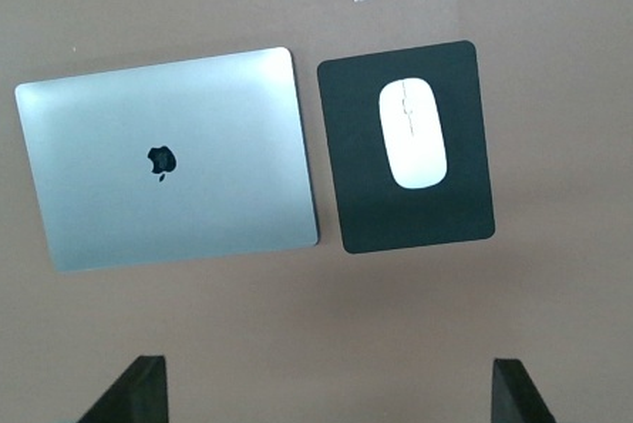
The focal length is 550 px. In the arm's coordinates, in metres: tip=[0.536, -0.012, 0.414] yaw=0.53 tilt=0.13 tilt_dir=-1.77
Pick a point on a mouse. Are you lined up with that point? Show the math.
Mouse: pixel (413, 133)
Where the gripper would land: (390, 148)
Offset right in the picture ≈ 0.023 m
Offset up in the picture ≈ 0.016 m
Picture right, in the arm's axes = (cos(yaw), sin(yaw)) = (cos(0.53), sin(0.53)) = (0.863, 0.506)
Picture up, in the arm's axes = (-sin(yaw), cos(yaw)) = (-0.506, 0.863)
Move = offset right × picture right + offset up × picture up = 0.023 × (0.863, 0.506) + 0.016 × (-0.506, 0.863) = (0.012, 0.025) m
Target = tip + move = (0.536, -0.012) + (0.012, 0.025) = (0.548, 0.013) m
Distance to move = √(0.012² + 0.025²) = 0.028 m
Lined up (within 0.02 m)? 0.028 ≥ 0.02, so no
